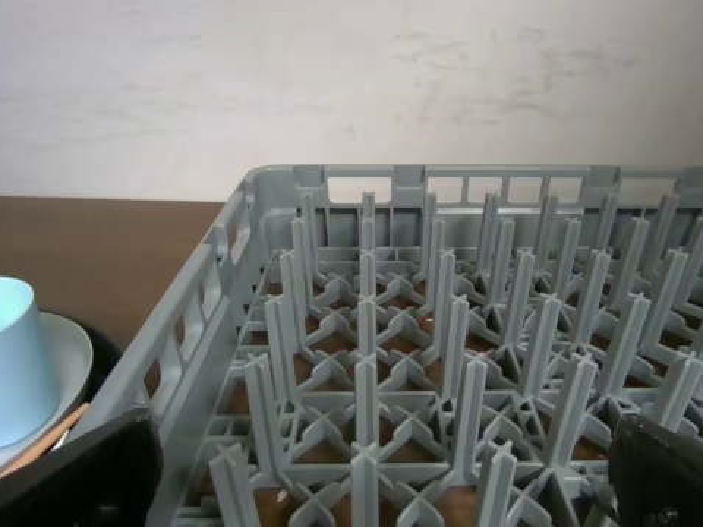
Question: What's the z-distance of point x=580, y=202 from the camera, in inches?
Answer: about 17.3 in

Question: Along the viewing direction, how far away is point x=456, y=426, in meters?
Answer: about 0.252 m

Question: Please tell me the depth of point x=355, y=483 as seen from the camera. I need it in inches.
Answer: about 9.2 in

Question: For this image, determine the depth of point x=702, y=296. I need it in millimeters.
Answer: about 395 mm

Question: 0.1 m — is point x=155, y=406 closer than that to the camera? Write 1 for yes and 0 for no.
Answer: 0

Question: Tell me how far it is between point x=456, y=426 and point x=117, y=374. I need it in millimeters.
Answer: about 167 mm

